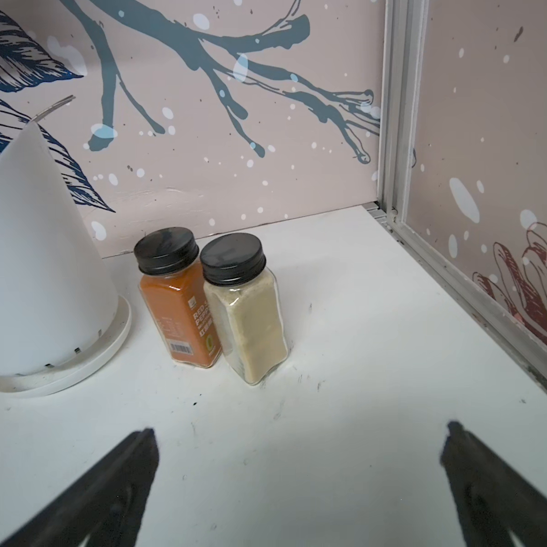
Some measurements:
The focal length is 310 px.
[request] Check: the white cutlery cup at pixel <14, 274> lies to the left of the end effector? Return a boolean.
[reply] True
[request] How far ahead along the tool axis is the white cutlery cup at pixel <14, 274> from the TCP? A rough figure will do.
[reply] Approx. 13 centimeters.
